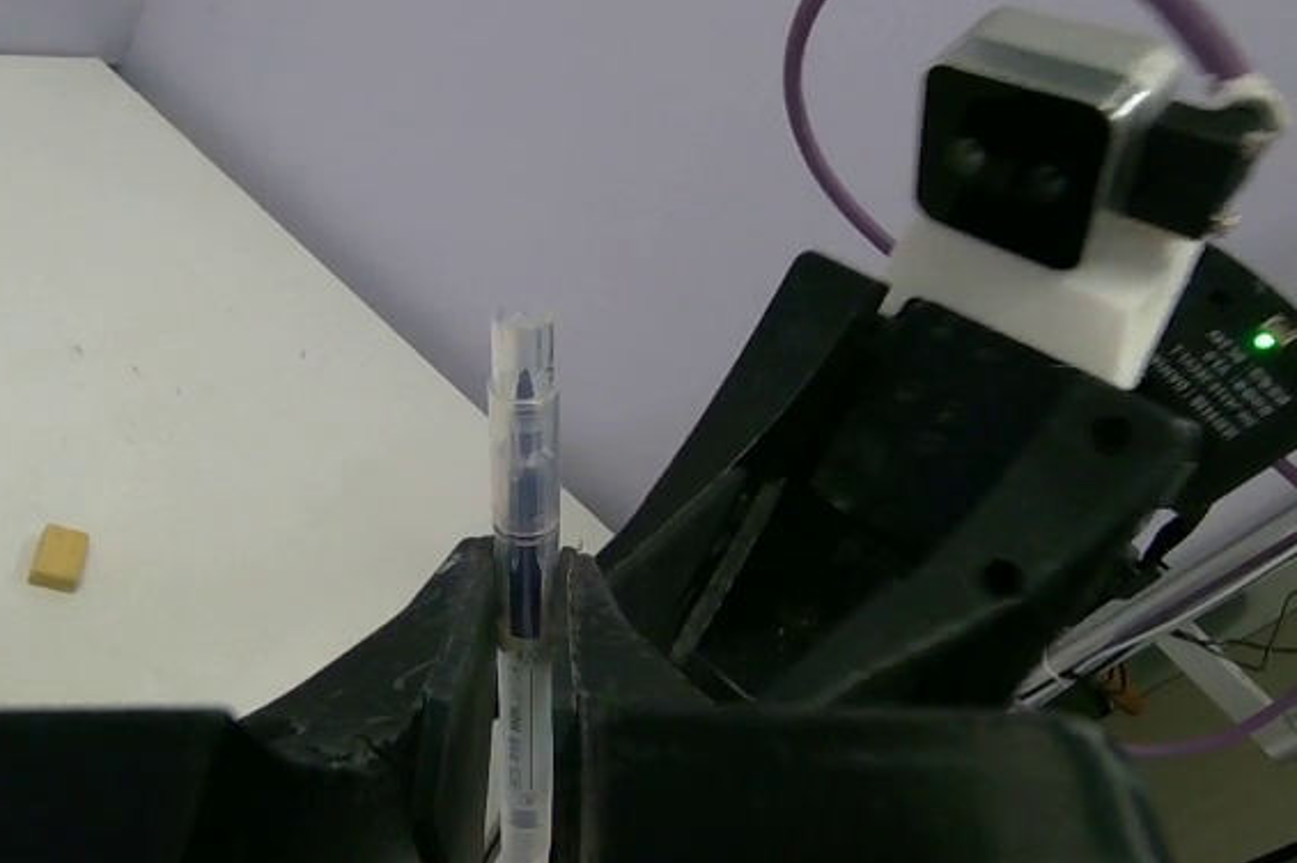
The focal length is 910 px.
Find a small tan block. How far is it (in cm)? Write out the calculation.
Position in the image: (60, 561)
Endpoints: (52, 589), (67, 529)
Apparent span = √((67 - 52)² + (589 - 529)²) = 62 px
Physical span ≈ 3.3 cm
Distance = focal length × physical span / apparent span = 910 × 3.3 / 62 = 48.4 cm
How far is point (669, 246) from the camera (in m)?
0.758
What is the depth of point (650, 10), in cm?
69.4
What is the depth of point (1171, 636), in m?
0.736
